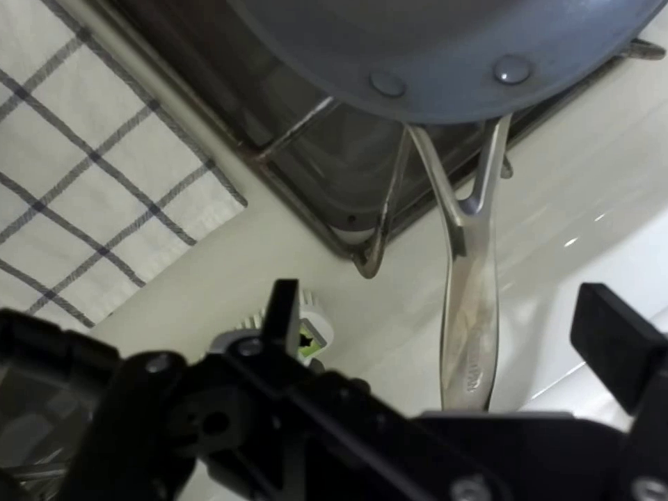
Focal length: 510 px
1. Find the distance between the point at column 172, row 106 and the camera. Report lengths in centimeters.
24.7 centimeters
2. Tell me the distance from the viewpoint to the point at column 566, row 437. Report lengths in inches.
3.4 inches
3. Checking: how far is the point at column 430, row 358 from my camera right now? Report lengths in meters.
0.386 meters
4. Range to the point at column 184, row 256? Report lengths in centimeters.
29.1 centimeters
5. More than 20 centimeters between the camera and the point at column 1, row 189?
Yes
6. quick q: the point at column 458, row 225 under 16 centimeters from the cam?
No
